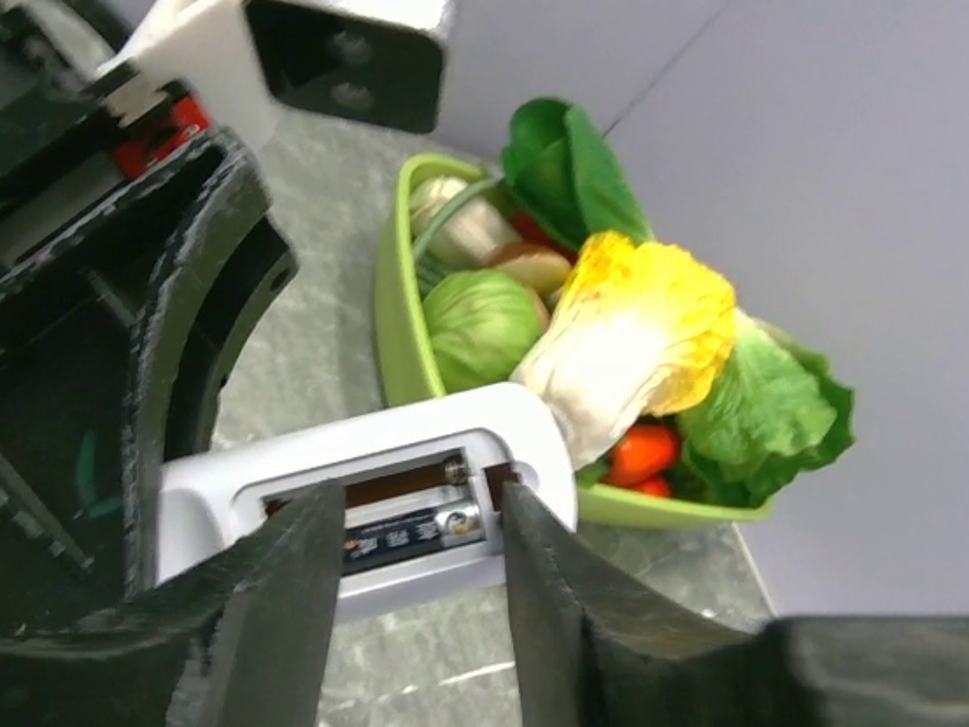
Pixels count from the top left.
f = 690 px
Measured left/right from the fingertips, the vegetable tray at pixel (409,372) sits 2 centimeters to the left.
The remaining forward travel before the fingers are even with the vegetable tray is 21 centimeters.
In this image, the depth of the battery is roughly 15 centimeters.
